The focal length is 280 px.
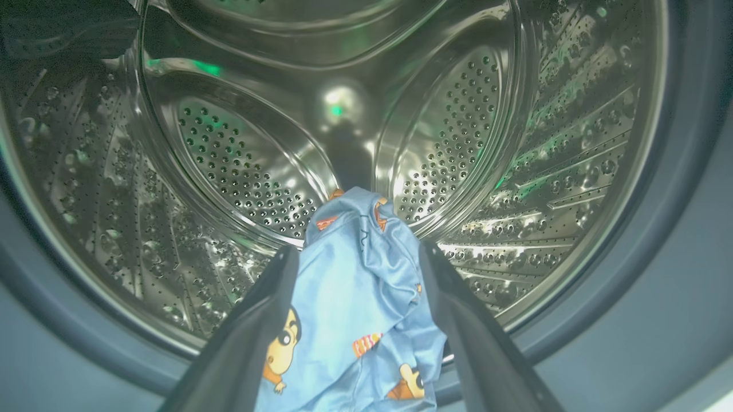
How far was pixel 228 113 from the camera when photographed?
0.375 m

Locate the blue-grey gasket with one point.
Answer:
(687, 258)

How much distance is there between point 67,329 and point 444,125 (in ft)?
1.450

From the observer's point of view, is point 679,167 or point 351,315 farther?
point 351,315

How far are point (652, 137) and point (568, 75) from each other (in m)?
0.248

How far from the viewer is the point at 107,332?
0.151 meters

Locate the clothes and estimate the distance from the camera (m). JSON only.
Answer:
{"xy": [355, 286], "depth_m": 0.199}

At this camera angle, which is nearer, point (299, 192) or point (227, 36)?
point (227, 36)

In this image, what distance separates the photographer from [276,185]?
43.1cm

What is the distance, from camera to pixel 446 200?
1.594 feet

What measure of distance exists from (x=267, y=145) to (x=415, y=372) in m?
0.346

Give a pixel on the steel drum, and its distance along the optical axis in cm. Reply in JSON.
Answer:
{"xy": [229, 143], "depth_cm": 39.6}

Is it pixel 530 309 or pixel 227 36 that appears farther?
pixel 227 36

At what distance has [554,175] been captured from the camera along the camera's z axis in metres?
0.350

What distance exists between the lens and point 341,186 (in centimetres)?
42.8

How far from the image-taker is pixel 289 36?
338mm

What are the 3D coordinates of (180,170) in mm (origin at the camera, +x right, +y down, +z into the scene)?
(-265, -69, 394)

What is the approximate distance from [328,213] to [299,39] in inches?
9.85

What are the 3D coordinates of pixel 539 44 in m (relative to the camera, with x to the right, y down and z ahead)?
(0.219, -0.223, 0.347)

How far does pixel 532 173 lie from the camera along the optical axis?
0.385 meters
